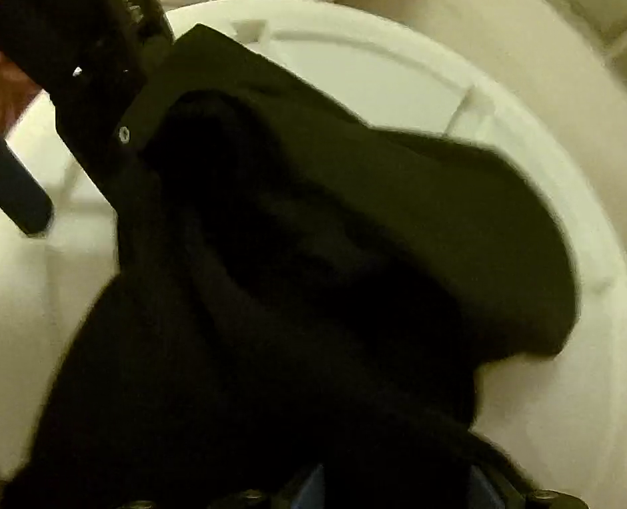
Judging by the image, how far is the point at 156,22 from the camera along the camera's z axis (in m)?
0.156

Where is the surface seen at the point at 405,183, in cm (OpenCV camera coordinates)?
(4.0, -3.2, 22.3)

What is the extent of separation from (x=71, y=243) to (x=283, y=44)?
0.237 m

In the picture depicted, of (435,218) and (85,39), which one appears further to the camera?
(435,218)

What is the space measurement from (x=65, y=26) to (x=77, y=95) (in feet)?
0.093

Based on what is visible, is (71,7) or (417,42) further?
(417,42)

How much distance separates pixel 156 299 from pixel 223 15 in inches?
10.82

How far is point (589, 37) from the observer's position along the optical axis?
15.17 inches

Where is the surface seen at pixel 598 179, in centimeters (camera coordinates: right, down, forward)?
(27.7, -8.7, 44.6)

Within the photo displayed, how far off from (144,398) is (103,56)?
113mm

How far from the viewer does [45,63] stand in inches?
5.51

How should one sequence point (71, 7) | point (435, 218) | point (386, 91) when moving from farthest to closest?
point (386, 91) > point (435, 218) > point (71, 7)

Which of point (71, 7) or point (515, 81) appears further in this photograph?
point (515, 81)

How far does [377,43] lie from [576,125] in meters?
0.210

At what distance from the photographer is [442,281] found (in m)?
0.198

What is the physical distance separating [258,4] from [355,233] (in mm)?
270

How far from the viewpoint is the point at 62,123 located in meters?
0.160

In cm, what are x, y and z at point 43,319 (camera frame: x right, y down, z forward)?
(-11.7, 2.1, 19.4)

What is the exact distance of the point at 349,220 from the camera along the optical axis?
0.665ft

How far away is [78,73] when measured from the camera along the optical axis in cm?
14.9

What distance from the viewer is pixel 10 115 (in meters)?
0.346

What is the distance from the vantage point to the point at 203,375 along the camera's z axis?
154 mm

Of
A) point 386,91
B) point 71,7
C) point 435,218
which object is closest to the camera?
point 71,7
